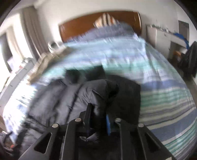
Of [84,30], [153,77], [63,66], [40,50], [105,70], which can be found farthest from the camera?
[40,50]

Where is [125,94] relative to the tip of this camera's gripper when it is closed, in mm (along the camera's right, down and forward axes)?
(89, -9, 102)

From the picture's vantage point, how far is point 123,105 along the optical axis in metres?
0.20

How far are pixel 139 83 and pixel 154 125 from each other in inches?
7.47

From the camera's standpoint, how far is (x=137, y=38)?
0.81 metres

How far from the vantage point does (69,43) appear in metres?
1.22

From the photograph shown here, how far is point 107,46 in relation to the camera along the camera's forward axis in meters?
0.73

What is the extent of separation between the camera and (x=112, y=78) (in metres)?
0.30

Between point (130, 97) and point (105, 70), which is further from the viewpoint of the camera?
point (105, 70)

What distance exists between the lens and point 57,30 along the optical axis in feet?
4.56

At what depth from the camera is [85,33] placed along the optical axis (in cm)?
129.3

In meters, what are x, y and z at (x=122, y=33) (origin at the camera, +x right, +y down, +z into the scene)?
(0.390, -0.826, 0.949)

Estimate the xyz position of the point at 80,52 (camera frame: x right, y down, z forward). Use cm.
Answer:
(-17.3, -34.2, 72.1)

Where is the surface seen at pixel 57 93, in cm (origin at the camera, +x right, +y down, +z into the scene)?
(-16.9, 3.5, 29.6)

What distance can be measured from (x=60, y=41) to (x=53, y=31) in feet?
1.28

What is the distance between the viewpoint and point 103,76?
32.6 centimetres

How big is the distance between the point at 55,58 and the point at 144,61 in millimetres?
802

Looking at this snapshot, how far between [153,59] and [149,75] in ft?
0.66

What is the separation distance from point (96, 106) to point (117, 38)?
1093 mm

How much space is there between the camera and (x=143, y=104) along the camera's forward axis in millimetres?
233

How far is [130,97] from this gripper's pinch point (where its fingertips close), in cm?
13.8

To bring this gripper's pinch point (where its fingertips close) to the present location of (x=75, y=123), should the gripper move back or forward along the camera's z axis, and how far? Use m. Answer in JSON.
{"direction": "back", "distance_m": 0.060}

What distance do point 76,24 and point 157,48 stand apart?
1.70 metres

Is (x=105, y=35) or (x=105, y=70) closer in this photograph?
(x=105, y=70)

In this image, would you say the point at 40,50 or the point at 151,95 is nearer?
the point at 151,95

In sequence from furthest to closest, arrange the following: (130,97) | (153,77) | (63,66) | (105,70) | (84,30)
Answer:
(84,30) > (63,66) > (105,70) > (153,77) > (130,97)

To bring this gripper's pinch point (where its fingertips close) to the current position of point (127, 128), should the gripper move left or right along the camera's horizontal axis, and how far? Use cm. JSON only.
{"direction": "right", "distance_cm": 2.8}
